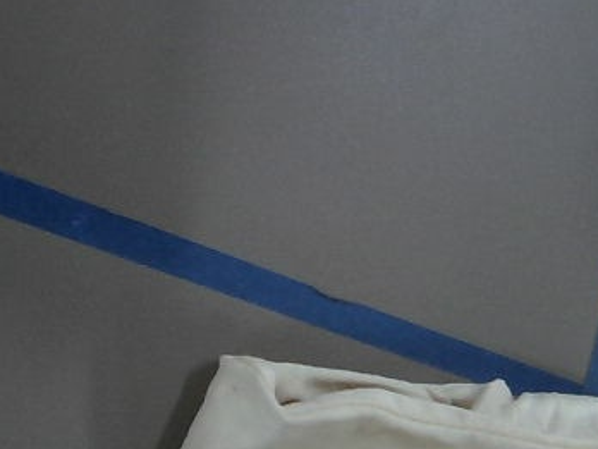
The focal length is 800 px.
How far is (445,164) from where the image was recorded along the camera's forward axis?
233 mm

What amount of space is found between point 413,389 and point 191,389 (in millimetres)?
61

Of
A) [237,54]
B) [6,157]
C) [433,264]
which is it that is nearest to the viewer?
[6,157]

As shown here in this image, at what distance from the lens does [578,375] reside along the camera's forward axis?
0.818 feet

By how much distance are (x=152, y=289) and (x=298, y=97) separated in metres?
0.065

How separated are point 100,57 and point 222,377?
3.37 inches

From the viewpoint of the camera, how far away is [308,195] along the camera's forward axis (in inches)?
8.54

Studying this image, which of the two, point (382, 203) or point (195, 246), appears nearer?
point (195, 246)

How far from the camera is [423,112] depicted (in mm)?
230

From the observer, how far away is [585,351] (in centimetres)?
25.1

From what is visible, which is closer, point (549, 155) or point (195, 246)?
point (195, 246)

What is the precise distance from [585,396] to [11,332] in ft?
0.541

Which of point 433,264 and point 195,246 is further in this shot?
point 433,264

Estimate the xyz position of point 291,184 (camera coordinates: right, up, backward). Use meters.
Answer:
(-0.002, 0.011, -0.215)

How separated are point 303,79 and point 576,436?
12.6 centimetres

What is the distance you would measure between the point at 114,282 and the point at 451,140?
0.105 m

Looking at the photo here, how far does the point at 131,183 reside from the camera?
7.88 inches

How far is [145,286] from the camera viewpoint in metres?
0.201

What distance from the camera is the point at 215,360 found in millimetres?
207

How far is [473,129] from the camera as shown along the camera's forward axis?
0.237m

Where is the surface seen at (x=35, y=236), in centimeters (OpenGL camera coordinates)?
(-6.3, -0.3, -19.1)

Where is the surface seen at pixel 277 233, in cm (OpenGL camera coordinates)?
(-0.6, -0.2, -21.4)

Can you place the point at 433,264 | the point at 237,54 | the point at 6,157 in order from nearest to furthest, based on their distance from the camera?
the point at 6,157, the point at 237,54, the point at 433,264
